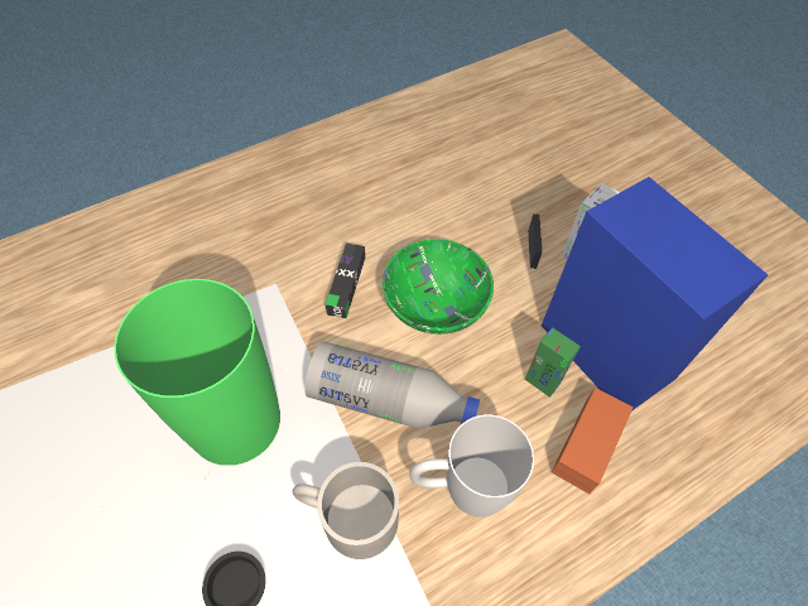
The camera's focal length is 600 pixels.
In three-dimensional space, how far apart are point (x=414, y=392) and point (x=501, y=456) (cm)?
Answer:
11.0
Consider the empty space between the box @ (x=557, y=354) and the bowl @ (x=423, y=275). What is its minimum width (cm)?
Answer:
7.5
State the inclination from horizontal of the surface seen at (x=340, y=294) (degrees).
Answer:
1
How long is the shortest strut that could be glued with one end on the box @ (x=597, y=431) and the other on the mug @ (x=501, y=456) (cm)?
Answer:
4.2
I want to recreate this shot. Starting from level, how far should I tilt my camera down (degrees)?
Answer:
57
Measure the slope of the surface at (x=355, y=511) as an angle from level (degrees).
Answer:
0
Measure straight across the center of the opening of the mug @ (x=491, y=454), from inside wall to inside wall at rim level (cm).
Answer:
7.3
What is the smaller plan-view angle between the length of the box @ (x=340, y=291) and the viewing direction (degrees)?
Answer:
11
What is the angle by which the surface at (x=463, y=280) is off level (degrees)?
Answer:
43
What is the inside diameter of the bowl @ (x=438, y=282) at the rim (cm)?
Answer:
12.2
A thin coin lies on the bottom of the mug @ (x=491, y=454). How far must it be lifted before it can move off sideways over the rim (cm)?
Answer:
9.5
